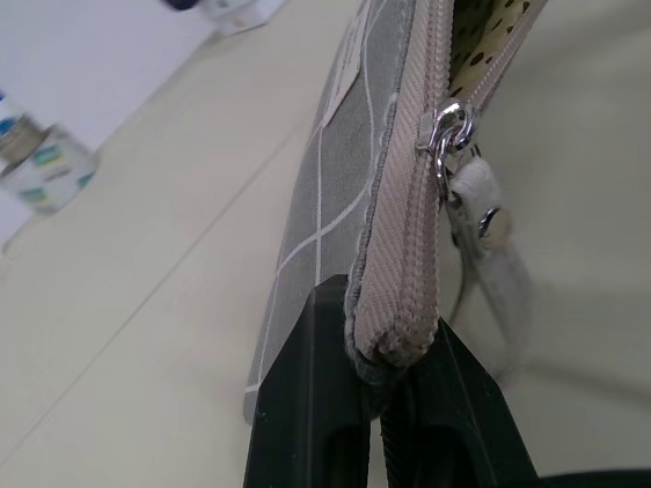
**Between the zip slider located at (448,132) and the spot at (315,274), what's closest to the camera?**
the zip slider located at (448,132)

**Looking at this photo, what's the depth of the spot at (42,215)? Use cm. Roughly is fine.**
50 centimeters

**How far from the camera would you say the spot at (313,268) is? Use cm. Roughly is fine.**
12 centimeters

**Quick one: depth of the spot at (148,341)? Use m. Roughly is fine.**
0.24 meters

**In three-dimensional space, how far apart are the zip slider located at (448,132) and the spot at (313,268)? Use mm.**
60 millimeters

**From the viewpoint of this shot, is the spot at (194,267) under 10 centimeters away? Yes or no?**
no

